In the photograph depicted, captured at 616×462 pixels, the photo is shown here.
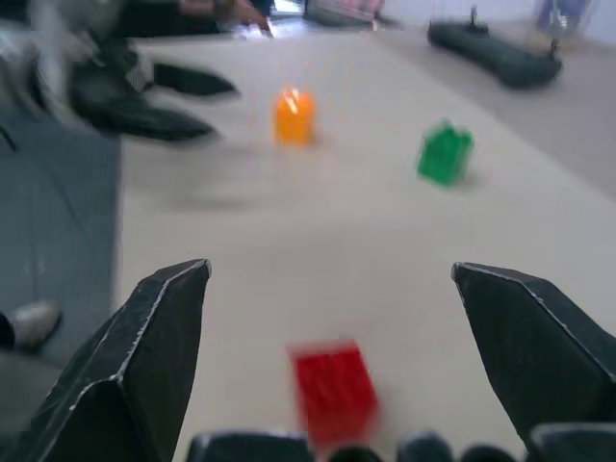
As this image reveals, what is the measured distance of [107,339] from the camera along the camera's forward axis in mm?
62

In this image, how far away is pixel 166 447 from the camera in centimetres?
6.7

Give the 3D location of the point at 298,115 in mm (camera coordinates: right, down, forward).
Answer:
(-6, -104, 349)

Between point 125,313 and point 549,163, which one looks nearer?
point 125,313

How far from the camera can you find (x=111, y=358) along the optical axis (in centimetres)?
5.8

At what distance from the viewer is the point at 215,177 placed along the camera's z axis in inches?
12.51

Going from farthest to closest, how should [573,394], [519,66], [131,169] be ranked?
[519,66]
[131,169]
[573,394]

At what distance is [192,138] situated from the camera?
0.269 m

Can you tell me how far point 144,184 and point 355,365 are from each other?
230mm

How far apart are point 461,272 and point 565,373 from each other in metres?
0.035

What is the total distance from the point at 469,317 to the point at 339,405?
0.252 ft

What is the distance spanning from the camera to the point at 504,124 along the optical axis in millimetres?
413

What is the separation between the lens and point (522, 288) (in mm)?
74

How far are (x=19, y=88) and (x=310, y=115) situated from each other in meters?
0.225

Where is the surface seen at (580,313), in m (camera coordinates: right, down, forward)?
(0.048, 0.015, 0.066)

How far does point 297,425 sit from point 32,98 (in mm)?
286

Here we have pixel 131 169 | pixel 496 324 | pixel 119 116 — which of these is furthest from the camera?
pixel 131 169

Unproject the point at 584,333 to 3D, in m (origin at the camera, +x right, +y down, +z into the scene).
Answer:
(0.046, 0.017, 0.062)

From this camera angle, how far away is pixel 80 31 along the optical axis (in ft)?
0.879

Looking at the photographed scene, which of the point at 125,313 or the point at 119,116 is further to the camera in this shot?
the point at 119,116

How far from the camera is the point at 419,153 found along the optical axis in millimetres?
357

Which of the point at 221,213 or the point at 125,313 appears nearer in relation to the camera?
the point at 125,313

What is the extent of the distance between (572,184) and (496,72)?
26.6 cm
